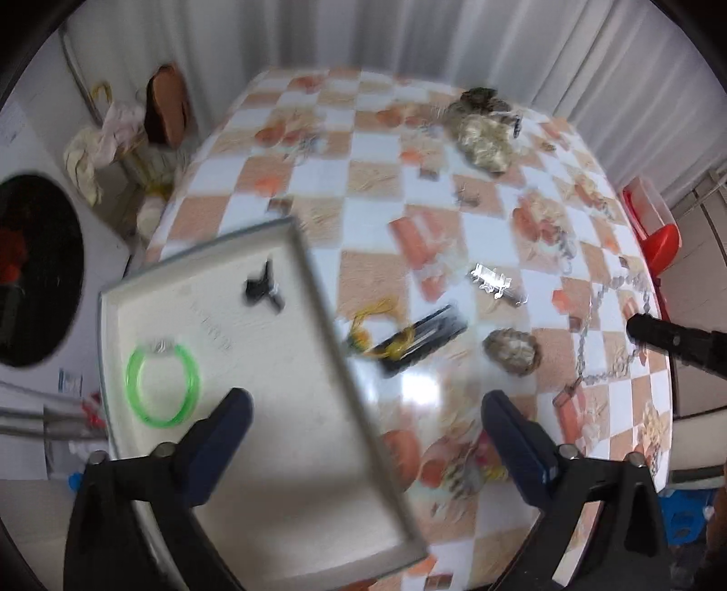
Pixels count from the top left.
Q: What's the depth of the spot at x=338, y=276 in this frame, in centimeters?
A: Around 24.5 cm.
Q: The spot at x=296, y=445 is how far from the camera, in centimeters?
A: Around 18.8 cm.
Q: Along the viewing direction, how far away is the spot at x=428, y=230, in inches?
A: Around 10.8 in.
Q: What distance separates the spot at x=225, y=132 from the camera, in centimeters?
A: Around 30.2 cm.
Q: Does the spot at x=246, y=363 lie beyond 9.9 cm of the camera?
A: Yep.
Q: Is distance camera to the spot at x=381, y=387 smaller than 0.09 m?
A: Nope.
